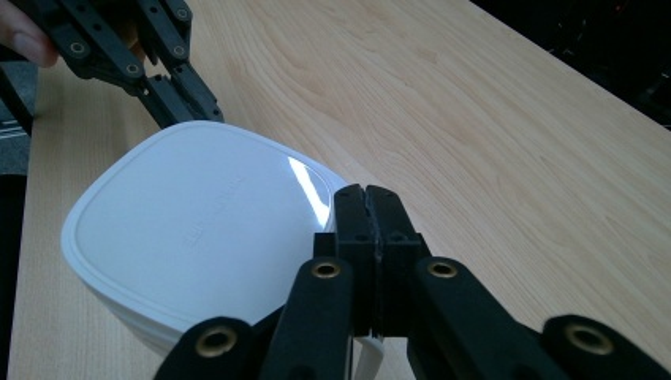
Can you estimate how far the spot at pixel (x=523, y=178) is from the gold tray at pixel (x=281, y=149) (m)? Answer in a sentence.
I don't see a gold tray.
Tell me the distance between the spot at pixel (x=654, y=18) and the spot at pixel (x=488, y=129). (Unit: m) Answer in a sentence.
The distance of the spot at pixel (x=654, y=18) from the spot at pixel (x=488, y=129) is about 1.708 m.
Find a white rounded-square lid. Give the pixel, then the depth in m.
(x=197, y=230), 0.100 m
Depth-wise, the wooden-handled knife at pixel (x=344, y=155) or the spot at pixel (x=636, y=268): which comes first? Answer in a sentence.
I can't tell, because I don't see any wooden-handled knife.
